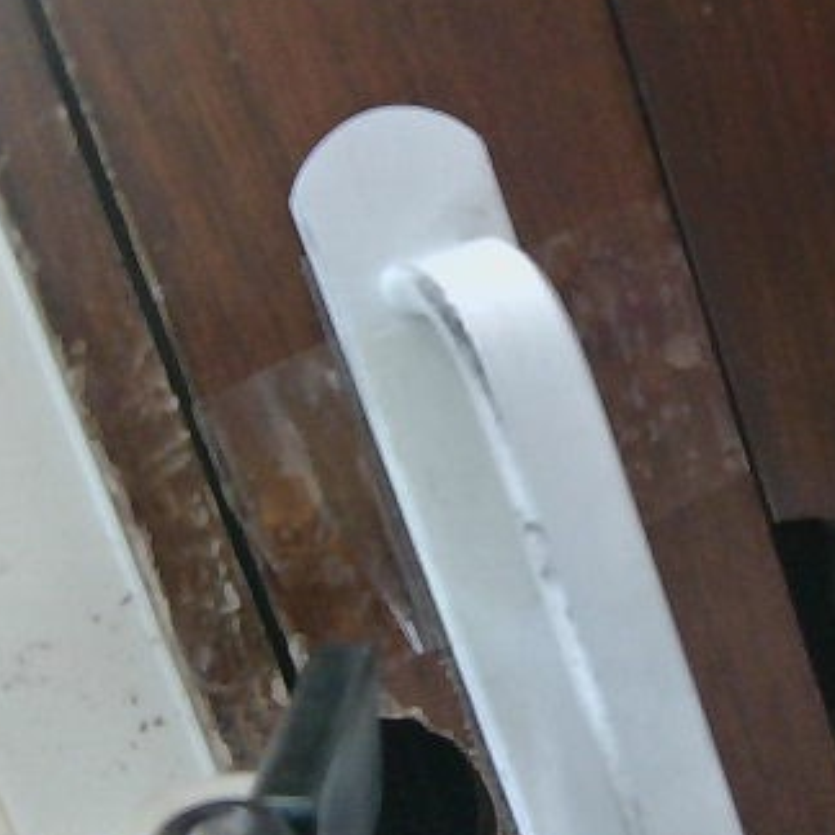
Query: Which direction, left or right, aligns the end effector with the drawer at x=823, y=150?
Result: right
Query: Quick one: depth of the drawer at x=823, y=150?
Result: 19.9 cm
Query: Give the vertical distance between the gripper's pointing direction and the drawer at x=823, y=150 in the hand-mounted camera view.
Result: 6.6 cm up
